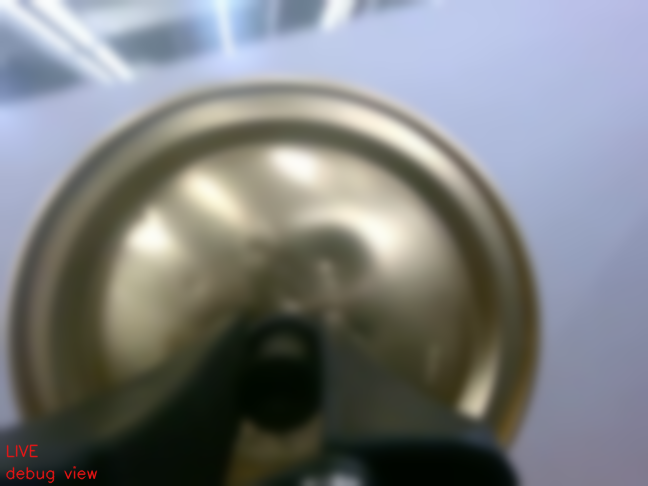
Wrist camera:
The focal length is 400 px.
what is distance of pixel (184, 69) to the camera Maybe 14.5 inches.
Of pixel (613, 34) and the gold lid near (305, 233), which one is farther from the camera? Pixel (613, 34) is further away.
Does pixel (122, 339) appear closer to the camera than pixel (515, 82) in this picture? Yes.
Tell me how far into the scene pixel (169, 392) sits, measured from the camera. That's 2.9 inches.
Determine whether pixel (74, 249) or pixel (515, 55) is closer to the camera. Pixel (74, 249), by the look of it.
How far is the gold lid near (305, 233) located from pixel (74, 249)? Around 3.1 inches, point to point.
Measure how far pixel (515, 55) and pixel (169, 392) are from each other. Around 18.6 inches, point to point.
